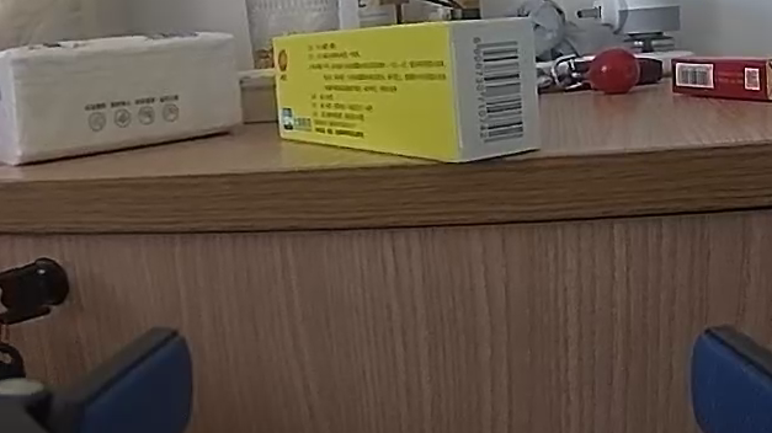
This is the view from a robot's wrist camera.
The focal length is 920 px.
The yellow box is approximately 5.1 cm in width.
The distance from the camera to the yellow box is 34.3 cm.
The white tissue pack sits 42.9 cm from the camera.
